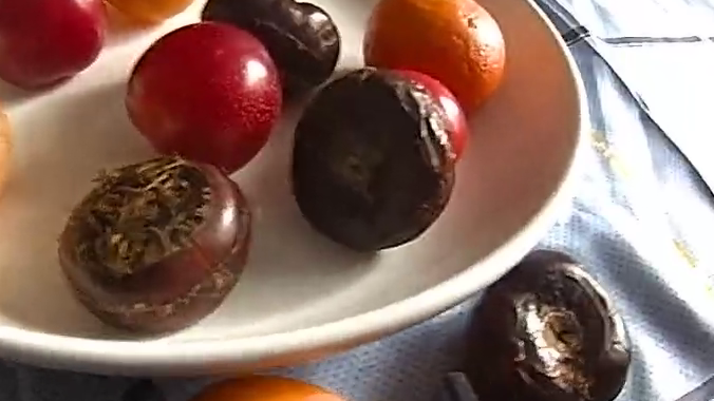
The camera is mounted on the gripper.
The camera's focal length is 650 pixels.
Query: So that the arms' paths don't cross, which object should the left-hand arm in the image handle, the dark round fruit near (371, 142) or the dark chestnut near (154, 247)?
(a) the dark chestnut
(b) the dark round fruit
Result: a
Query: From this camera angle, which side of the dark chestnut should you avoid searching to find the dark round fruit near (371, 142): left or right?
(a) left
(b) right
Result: a
